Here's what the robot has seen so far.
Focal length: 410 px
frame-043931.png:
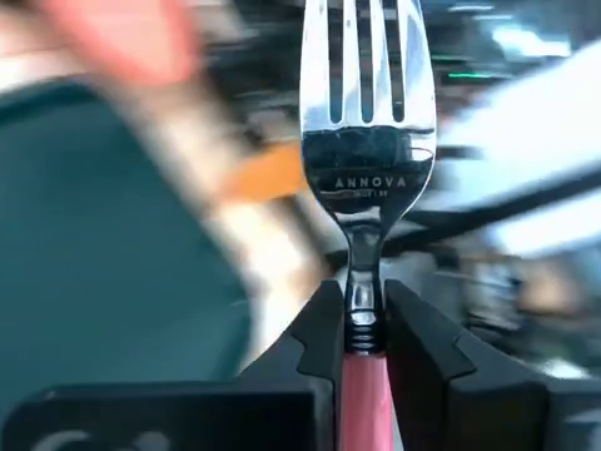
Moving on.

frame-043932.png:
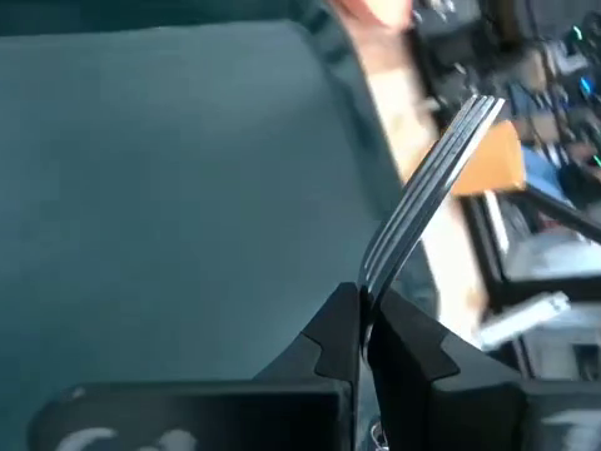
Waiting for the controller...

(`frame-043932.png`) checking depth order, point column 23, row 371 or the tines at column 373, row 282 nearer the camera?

The tines at column 373, row 282

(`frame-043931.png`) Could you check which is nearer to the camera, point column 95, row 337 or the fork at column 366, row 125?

The fork at column 366, row 125

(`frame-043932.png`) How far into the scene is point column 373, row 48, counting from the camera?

~0.459 m

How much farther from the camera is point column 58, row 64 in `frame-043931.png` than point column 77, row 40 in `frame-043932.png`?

0.235 m

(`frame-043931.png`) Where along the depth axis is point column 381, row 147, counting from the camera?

~0.096 m

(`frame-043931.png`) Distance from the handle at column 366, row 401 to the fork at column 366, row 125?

~0.064 m

